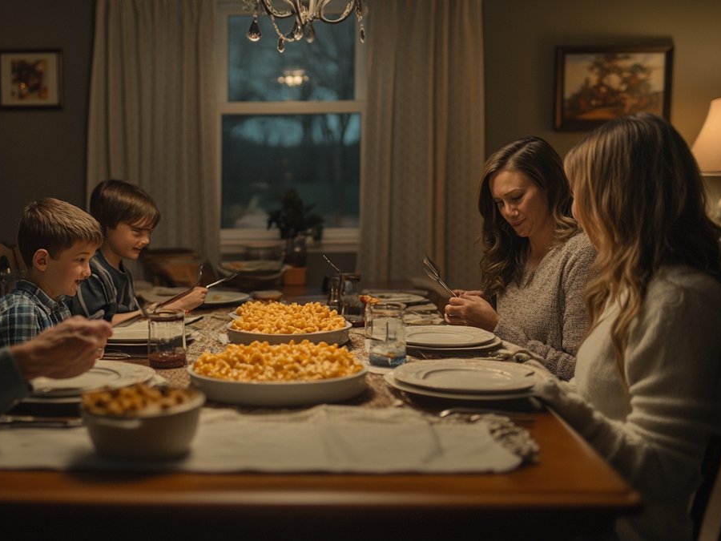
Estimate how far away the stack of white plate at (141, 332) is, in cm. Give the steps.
Edge pixels: (109, 338), (196, 334)
Physical span ≈ 21.6 cm
Span in the image = √((196 - 109)² + (338 - 334)²) = 87 px
Focal length ≈ 750 px
Depth = focal length · physical span / span in the image = 750 · 21.6 / 87 = 186.2 cm
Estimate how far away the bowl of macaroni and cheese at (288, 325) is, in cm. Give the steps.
Edge pixels: (227, 325), (351, 326)
Physical span ≈ 28.9 cm
Span in the image = √((351 - 227)² + (326 - 325)²) = 124 px
Depth = focal length · physical span / span in the image = 750 · 28.9 / 124 = 174.8 cm
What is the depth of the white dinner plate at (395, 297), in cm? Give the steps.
Edge pixels: (369, 294), (429, 301)
Physical span ≈ 22.1 cm
Span in the image = √((429 - 369)² + (301 - 294)²) = 60 px
Depth = focal length · physical span / span in the image = 750 · 22.1 / 60 = 276.2 cm
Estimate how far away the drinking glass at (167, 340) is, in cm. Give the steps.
Edge pixels: (167, 311), (167, 369)
Physical span ≈ 11.9 cm
Span in the image = 369 - 311 = 58 px
Depth = focal length · physical span / span in the image = 750 · 11.9 / 58 = 153.9 cm
